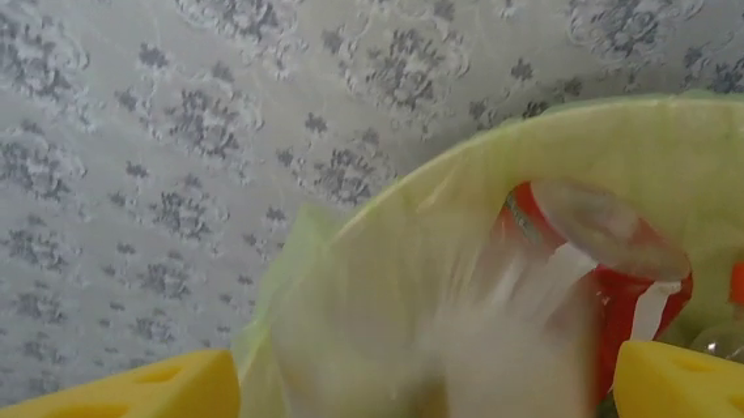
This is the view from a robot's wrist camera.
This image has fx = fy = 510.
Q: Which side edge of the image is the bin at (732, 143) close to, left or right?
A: Right.
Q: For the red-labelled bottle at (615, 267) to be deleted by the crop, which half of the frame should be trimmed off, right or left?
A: Right.
